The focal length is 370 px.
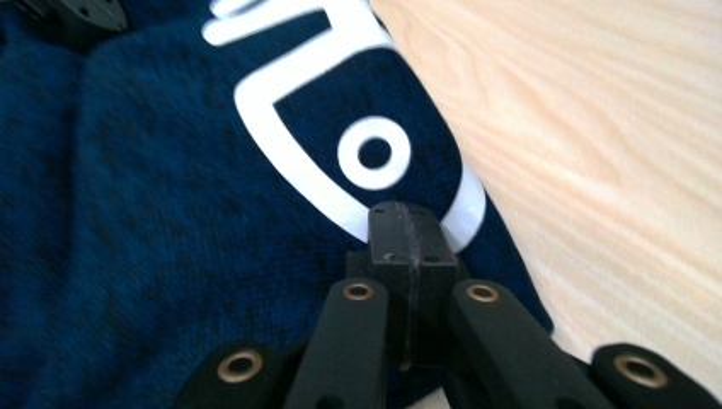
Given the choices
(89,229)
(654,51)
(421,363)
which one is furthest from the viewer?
(654,51)

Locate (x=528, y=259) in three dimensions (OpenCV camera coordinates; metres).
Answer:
(0.054, 0.017, 0.118)

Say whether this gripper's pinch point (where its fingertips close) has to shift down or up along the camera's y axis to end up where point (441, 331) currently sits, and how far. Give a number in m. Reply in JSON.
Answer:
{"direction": "down", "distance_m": 0.019}

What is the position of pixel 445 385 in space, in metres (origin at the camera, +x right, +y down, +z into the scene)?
(0.018, 0.039, 0.079)

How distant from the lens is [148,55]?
0.16 m

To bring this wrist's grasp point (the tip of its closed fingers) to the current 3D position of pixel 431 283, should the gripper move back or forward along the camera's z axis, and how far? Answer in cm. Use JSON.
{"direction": "back", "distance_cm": 3.5}

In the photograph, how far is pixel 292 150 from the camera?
0.436 ft

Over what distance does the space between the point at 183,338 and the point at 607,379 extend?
92 millimetres

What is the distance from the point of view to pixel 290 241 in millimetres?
110

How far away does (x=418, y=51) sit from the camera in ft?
0.57

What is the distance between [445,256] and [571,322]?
0.201ft

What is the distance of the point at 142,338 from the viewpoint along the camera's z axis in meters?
0.09

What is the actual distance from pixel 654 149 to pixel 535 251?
0.07 metres

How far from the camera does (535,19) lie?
0.18m

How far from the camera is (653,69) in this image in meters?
0.16

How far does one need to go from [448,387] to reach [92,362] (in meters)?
0.09

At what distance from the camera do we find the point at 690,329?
4.26 inches

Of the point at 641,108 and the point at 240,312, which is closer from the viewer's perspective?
the point at 240,312

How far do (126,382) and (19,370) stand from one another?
2.8 centimetres

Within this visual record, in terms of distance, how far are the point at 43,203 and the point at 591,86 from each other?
21.6 cm

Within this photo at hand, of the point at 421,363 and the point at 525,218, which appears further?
the point at 525,218

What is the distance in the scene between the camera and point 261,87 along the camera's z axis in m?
0.15

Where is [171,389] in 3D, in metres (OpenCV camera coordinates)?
(-0.046, 0.045, 0.090)

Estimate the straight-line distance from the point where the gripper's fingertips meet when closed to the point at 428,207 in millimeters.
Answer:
15

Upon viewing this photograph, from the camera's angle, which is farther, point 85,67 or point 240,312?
point 85,67

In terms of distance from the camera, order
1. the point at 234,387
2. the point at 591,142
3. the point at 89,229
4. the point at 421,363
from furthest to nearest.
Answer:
the point at 591,142 > the point at 89,229 > the point at 421,363 > the point at 234,387

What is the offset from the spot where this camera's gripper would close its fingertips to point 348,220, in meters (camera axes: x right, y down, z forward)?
(-0.013, -0.004, 0.004)
